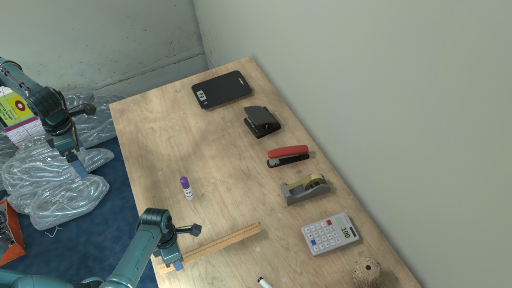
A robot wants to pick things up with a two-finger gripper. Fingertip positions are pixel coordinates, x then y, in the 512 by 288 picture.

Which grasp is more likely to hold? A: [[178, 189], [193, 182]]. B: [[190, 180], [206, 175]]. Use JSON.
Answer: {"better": "A", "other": "misses"}

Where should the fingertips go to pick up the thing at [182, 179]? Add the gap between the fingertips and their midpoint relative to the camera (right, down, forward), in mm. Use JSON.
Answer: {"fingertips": [[179, 192], [192, 179]], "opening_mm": 61, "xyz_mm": [-224, 133, 1337]}

